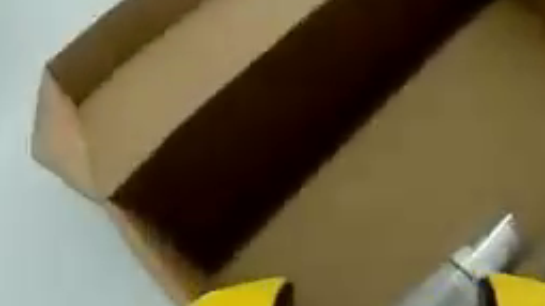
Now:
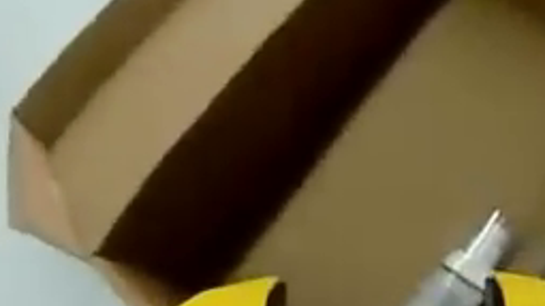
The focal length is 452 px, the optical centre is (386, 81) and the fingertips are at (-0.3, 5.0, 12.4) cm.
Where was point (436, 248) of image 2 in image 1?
[446, 244]
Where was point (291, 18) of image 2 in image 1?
[325, 9]
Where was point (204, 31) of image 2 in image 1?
[241, 12]
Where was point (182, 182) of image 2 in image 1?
[204, 146]
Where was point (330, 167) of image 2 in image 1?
[348, 157]
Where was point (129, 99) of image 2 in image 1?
[157, 71]
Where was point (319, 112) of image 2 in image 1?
[344, 103]
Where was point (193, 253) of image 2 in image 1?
[206, 224]
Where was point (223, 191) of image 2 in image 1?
[242, 164]
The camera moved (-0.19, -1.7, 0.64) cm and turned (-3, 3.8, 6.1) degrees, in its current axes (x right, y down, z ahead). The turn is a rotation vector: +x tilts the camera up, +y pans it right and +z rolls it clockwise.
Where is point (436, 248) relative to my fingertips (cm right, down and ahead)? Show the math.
Match in image 1: (446, 244)
Lens distortion: small
With the camera's turn undone = (446, 244) rotated by (3, -3.8, -6.1) degrees = (430, 211)
Disparity in y = 211 - 248 = -37 px
Pixels from centre = 211 - 81 = 130 px
Depth = (focal length · move down - pixels from centre · move ahead) / disparity = (452 · (-1.7) - 130 · 0.64) / (-37) = (-768.4 - 83.2) / (-37) = -851.6 / (-37) = 23.0 cm
Right of the camera ≈ 2.7 cm
Down from the camera ≈ 8.9 cm
Offset = (right, down, depth) - fingertips = (2.7, 8.9, 23.0) - (-0.3, 5.0, 12.4) = (3.0, 3.9, 10.6) cm
Between the fingers? no
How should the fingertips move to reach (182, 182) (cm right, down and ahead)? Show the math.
Match in image 1: (204, 146)
Lens distortion: too large to triangulate
Depth by eye ≈ 18.9 cm
Right of the camera ≈ -9.3 cm
Down from the camera ≈ 4.6 cm
Offset = (right, down, depth) - fingertips = (-9.3, 4.6, 18.9) - (-0.3, 5.0, 12.4) = (-9.0, -0.4, 6.5) cm
Between the fingers? no
